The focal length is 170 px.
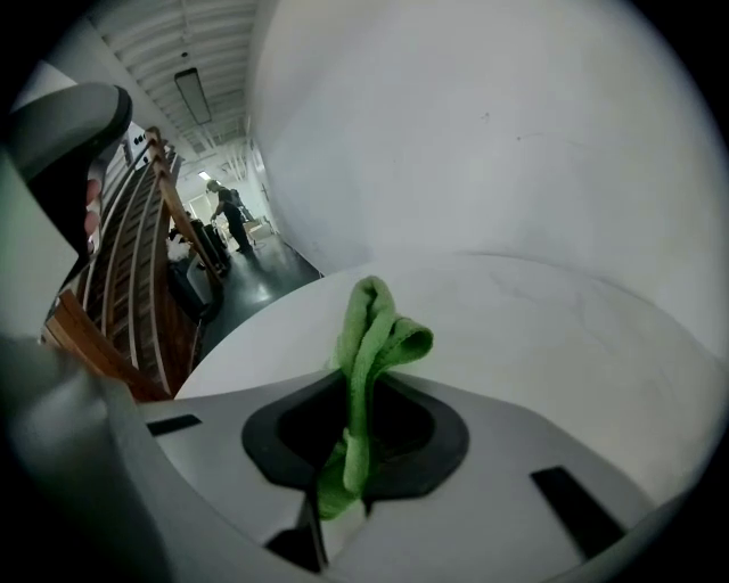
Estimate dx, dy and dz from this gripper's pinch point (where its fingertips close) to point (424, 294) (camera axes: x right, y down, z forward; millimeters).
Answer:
(77, -45, 81)

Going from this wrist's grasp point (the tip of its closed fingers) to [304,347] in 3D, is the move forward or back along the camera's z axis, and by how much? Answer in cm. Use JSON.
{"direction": "forward", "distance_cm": 5.0}

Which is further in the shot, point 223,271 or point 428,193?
point 223,271

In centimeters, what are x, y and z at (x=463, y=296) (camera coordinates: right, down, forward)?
(11.0, 1.1, 17.2)

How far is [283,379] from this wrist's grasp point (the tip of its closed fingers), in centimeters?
7.3

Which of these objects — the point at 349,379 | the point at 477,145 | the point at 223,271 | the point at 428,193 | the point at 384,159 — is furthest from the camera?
the point at 223,271

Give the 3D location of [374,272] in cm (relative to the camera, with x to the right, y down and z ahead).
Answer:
(1.6, -2.0, 23.8)

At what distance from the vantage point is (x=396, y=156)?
0.38 metres

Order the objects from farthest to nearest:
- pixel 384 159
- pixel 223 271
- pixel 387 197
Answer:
pixel 223 271 → pixel 387 197 → pixel 384 159

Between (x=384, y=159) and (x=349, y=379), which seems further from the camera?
(x=384, y=159)

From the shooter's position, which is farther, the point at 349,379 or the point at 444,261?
the point at 444,261

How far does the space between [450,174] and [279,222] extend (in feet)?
8.86

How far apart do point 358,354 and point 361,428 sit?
0.165 ft

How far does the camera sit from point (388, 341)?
9.6 cm

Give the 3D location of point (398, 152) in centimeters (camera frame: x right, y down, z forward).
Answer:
(9.1, -34.6, 36.8)

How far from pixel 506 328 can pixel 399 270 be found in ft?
0.48

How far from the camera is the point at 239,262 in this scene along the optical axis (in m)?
2.60

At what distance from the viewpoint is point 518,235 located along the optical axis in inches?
9.43

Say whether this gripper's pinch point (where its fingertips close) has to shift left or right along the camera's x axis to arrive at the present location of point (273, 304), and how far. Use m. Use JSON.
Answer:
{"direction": "left", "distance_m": 0.114}

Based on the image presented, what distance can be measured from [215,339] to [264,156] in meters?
2.04

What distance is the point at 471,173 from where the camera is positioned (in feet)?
0.86

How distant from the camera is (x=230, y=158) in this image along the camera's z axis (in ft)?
9.78

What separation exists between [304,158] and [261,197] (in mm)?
2924

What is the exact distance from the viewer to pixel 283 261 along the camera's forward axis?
221.5 cm

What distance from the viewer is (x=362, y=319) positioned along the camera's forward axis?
0.10 m

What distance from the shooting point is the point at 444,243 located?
39.4 cm

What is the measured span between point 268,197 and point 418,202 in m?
2.97
